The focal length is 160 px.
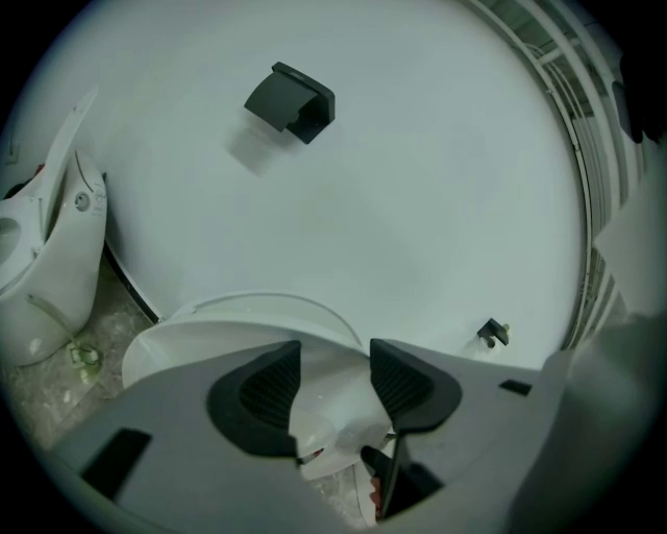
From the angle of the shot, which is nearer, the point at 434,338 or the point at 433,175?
the point at 433,175

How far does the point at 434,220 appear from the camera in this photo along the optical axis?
0.39 m

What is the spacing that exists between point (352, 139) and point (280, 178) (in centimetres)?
20.5

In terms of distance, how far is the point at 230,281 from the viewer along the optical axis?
1.411ft

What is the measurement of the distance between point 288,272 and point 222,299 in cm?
27.5

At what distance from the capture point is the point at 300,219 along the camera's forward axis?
15.13 inches

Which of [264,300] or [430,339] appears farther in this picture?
[430,339]

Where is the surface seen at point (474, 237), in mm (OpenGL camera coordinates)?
(455, 93, -405)

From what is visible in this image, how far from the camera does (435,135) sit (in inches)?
12.40

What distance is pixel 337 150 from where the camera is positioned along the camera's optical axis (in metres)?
0.34

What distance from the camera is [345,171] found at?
351 millimetres

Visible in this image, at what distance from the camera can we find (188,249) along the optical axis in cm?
39.7

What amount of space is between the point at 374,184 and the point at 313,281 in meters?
0.30

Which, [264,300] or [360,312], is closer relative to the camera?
[264,300]

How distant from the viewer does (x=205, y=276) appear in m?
0.42

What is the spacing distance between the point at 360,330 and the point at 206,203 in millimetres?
606

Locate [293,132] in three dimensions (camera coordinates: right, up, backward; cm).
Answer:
(-10.0, 32.9, -31.4)

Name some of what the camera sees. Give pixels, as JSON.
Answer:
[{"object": "black wall bracket", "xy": [293, 100]}]
